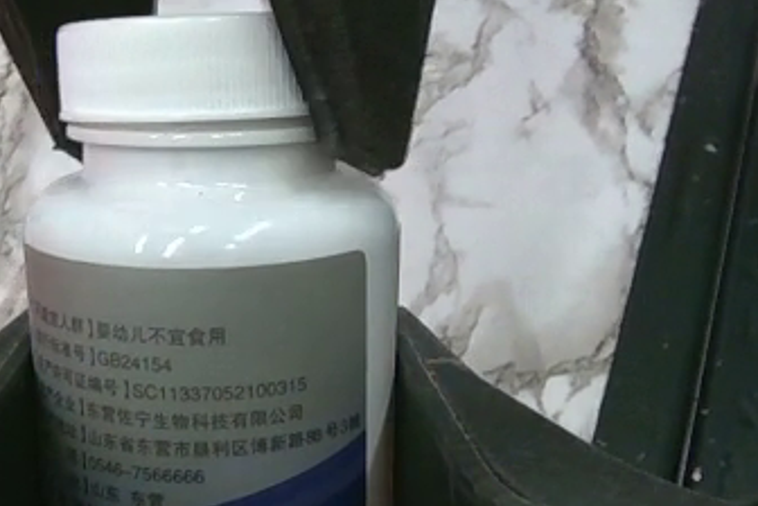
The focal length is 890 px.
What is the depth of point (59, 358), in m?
0.11
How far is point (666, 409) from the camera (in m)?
0.34
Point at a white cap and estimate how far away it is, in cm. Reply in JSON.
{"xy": [145, 71], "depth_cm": 9.8}
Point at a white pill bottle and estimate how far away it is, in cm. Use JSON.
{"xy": [215, 265], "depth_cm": 9.6}
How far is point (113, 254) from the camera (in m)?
0.10
